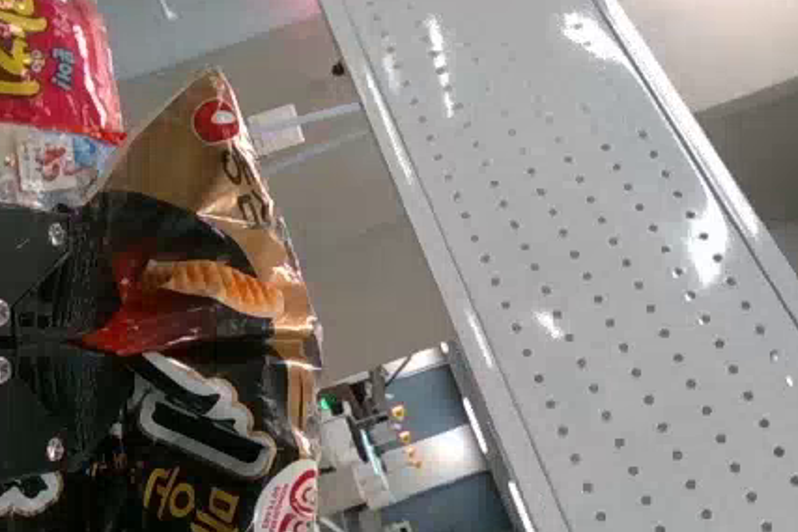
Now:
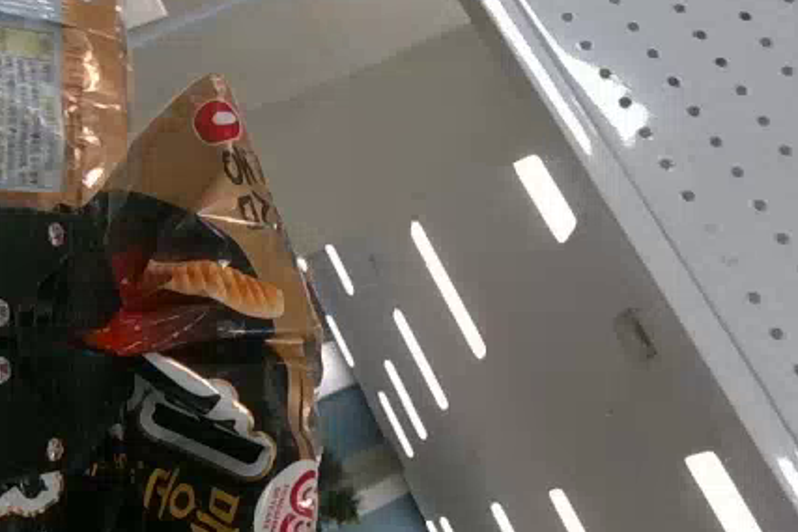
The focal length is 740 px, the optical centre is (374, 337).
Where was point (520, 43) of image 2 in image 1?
[442, 279]
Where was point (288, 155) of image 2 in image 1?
[404, 265]
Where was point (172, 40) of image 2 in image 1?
[308, 164]
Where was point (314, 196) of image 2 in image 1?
[430, 300]
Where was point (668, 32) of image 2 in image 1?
[559, 272]
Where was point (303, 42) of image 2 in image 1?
hidden
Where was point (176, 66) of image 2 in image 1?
[309, 187]
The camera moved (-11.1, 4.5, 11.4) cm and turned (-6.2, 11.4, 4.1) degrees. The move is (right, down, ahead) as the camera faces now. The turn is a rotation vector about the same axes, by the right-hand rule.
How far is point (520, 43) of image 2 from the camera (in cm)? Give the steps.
Same point in image 1: (442, 279)
Lens distortion: small
Corrected for the turn = (442, 279) rotated by (6.2, -11.4, -4.1) degrees = (287, 198)
Parallax in x = 287 - 520 = -233 px
Pixels from centre = 287 - 374 = -87 px
Depth = (focal length * move right - pixels from centre * move ahead) / parallax = (740 * (-11.1) - (-87) * 11.4) / (-233) = (-8214 - (-991.8)) / (-233) = -7222.2 / (-233) = 31.0 cm
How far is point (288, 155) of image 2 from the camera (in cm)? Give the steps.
Same point in image 1: (404, 265)
Lens distortion: small
Corrected for the turn = (404, 265) rotated by (6.2, -11.4, -4.1) degrees = (247, 185)
Parallax in x = 247 - 288 = -41 px
Pixels from centre = 247 - 374 = -127 px
Depth = (focal length * move right - pixels from centre * move ahead) / parallax = (740 * (-11.1) - (-127) * 11.4) / (-41) = (-8214 - (-1447.8)) / (-41) = -6766.2 / (-41) = 165.0 cm
